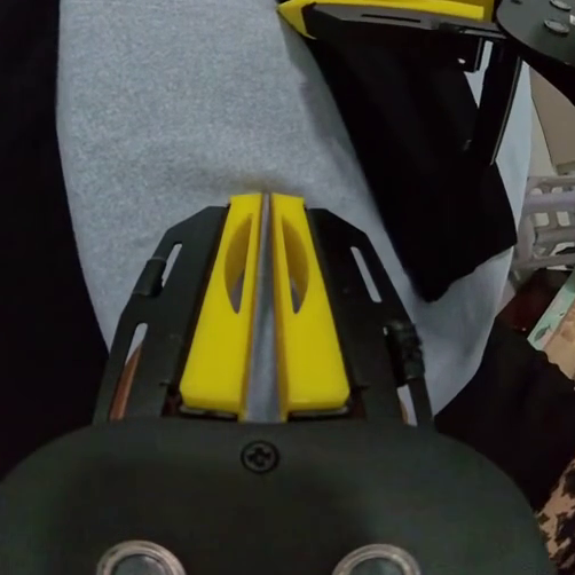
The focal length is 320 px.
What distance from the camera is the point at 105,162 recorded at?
101mm

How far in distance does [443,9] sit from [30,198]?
18.3 cm

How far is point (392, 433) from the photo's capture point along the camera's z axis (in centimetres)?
5.9

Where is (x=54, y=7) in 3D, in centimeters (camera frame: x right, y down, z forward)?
(-9.4, -10.6, 7.2)

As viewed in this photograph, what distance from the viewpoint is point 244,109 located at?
0.121 meters

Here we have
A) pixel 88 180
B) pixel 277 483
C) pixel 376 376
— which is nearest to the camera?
pixel 277 483

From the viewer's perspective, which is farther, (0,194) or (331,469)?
(0,194)

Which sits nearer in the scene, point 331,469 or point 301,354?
point 331,469

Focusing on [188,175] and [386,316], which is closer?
[386,316]

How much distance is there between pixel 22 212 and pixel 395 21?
0.161 m

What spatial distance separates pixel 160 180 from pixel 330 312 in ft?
0.261

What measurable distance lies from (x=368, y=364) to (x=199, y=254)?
0.181ft

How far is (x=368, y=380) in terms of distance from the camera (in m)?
0.072

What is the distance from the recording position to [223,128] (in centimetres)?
11.8

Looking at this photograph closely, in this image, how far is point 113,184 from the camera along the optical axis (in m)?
0.104

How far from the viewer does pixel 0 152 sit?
0.265 feet

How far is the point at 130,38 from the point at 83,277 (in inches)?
3.89

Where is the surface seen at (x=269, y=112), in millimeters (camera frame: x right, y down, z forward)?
(-7, -76, 127)

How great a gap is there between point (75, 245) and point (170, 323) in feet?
0.205

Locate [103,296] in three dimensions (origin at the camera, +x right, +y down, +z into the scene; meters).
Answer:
(-0.071, 0.006, 0.114)

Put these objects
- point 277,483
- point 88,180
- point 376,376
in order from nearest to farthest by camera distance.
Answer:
point 277,483 < point 376,376 < point 88,180

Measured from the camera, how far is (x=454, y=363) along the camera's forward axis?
0.227 m

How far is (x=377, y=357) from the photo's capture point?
3.00 inches
